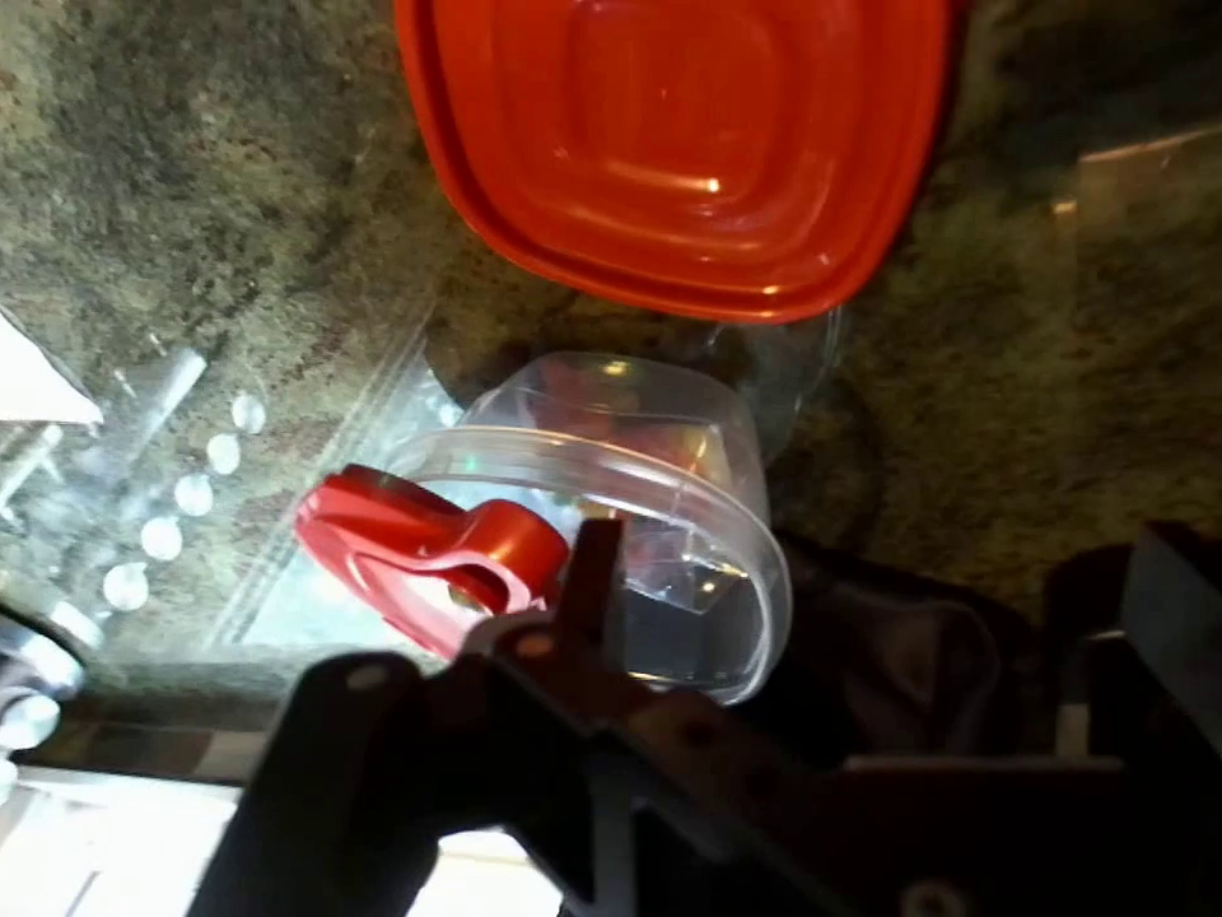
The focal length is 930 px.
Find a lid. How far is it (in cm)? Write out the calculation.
Pixel: (679, 113)
Endpoints: (432, 161), (927, 161)
Size in the image = 927 - 432 = 495 px
True size ≈ 16.1 cm
Distance from the camera = focal length × true size / size in the image = 930 × 16.1 / 495 = 30.2 cm
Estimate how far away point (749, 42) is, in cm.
26.5
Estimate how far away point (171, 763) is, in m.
1.037
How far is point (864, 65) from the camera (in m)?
0.259
